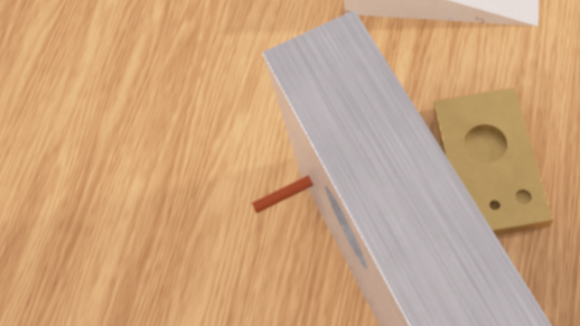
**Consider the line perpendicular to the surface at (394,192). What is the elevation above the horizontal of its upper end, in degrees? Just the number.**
90

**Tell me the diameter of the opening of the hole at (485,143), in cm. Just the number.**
3

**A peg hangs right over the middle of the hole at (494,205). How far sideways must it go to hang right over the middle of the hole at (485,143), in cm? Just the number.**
4

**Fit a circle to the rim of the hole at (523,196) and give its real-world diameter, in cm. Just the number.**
1

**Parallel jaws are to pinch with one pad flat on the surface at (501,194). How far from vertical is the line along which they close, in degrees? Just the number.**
1

